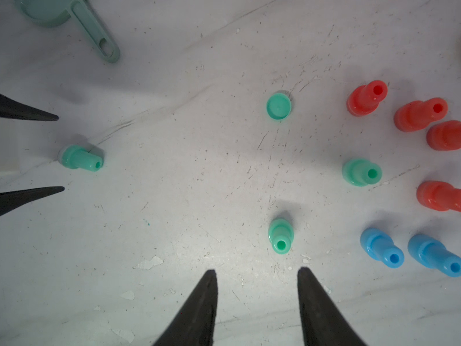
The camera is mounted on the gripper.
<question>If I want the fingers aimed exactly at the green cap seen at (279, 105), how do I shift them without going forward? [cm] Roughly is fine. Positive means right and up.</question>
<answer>(2, 5)</answer>
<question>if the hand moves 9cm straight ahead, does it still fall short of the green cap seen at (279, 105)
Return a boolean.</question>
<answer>true</answer>
